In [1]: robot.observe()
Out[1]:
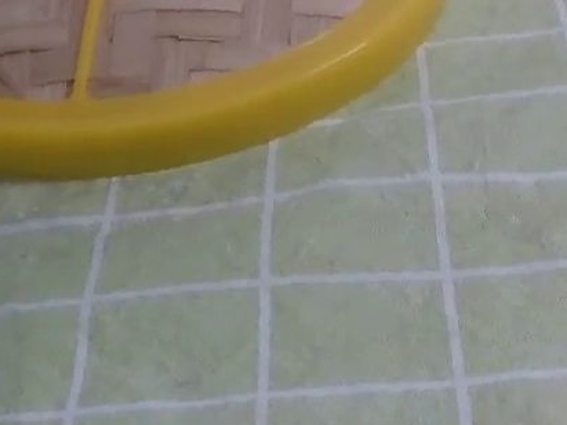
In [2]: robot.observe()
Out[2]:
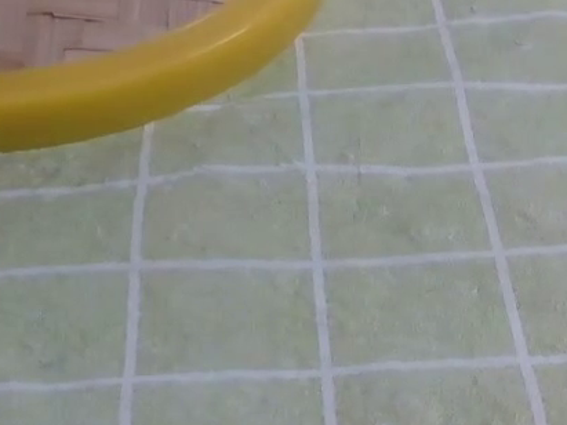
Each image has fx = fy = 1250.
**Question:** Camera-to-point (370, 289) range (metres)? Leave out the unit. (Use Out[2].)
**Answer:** 0.33

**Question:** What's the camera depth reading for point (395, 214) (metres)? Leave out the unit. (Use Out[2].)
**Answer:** 0.35

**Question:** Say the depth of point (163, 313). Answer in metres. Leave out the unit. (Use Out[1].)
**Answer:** 0.33

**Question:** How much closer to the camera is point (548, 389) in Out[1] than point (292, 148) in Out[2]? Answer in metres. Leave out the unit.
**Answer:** 0.08

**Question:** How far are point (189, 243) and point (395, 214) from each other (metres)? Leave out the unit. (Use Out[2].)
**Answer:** 0.06

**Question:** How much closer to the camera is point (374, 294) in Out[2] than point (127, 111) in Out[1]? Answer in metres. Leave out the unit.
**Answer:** 0.06

